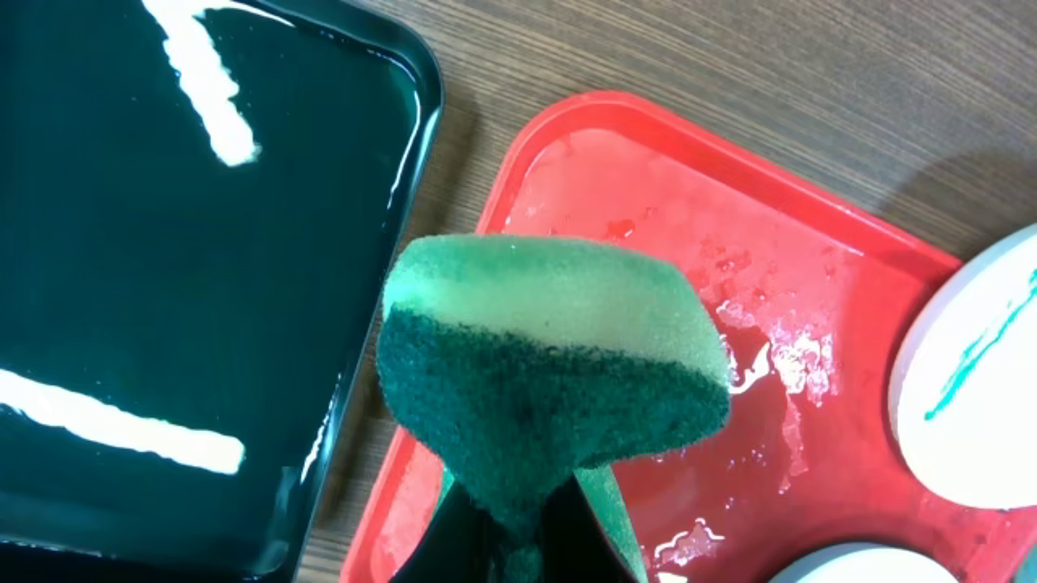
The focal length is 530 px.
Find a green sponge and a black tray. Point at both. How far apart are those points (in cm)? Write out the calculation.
Green sponge: pixel (551, 365), depth: about 6.9 cm
Black tray: pixel (162, 243), depth: about 21.9 cm
Gap in the image plane: about 15.7 cm
Depth gap = 21.9 - 6.9 = 15.0 cm
Distance = sqrt(gap in the image plane^2 + depth gap^2) = sqrt(15.7^2 + 15.0^2) = 21.7 cm
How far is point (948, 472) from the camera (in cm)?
31.1
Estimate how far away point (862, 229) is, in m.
0.26
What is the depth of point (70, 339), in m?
0.22
